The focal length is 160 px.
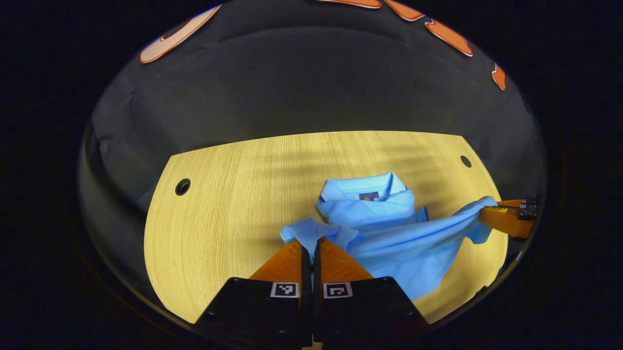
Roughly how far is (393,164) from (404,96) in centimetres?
19.5

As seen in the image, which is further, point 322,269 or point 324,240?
point 324,240

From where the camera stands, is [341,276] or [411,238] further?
[411,238]

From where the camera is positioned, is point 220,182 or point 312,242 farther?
point 220,182

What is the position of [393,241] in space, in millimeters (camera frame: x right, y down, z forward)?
(112, 99, 177)

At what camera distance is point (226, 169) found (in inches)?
13.75

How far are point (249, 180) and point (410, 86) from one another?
448 millimetres

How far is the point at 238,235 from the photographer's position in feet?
0.906

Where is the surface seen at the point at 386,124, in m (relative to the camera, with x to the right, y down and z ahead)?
(0.200, -0.164, 0.360)

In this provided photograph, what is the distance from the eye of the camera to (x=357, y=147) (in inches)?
14.56

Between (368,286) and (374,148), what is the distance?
36.9 cm

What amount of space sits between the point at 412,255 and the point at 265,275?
0.216 metres

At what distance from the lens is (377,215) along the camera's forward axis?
22.7 centimetres

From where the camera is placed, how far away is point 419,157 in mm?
366

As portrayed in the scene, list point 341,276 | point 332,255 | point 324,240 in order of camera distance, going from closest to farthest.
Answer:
point 341,276, point 332,255, point 324,240

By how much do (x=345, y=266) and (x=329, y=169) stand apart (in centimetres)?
27.0

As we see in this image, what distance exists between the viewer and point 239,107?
26.5 cm

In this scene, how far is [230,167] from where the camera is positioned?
0.351m

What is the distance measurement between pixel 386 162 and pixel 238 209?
368 mm

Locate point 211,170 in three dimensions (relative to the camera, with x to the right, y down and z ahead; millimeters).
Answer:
(-263, -25, 350)

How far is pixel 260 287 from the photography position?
60 mm

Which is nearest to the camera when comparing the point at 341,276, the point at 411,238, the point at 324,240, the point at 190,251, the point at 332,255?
the point at 341,276

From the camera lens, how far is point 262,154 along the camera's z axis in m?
0.361
